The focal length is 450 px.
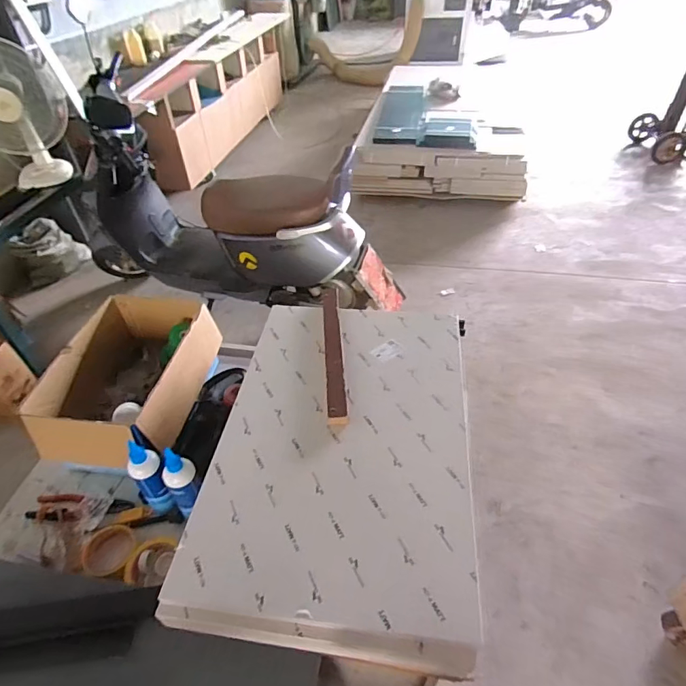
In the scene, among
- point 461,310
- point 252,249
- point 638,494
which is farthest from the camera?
point 461,310

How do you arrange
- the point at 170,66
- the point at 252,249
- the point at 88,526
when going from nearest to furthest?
the point at 88,526
the point at 252,249
the point at 170,66

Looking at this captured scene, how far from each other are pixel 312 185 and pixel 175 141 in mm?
1100

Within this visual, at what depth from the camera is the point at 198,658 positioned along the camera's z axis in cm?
57.9

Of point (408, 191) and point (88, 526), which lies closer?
point (88, 526)

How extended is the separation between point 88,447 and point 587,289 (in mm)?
2017

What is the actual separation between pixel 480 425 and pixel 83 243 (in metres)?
1.76

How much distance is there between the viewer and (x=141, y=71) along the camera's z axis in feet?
7.44

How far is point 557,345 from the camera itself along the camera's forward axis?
5.784 feet

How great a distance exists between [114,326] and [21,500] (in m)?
0.35

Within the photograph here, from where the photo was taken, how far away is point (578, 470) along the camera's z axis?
1474 millimetres

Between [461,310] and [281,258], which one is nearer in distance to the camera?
[281,258]

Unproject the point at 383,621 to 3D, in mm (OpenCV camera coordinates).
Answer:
(45, 312, 496)

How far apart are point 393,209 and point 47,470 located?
2205mm

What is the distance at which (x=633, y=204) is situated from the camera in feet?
7.80

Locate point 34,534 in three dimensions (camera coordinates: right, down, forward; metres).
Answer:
(-0.495, 0.307, 0.704)

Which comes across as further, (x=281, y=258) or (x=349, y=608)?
(x=281, y=258)

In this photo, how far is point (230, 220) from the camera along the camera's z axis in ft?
5.29

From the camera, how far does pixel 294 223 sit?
159.4 cm

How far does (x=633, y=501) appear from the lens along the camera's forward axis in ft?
4.46

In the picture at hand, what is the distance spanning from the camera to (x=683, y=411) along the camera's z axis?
158.2 cm

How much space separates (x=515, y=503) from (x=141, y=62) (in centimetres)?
260.8

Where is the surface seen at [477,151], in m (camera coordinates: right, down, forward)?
(0.716, -1.019, 2.464)
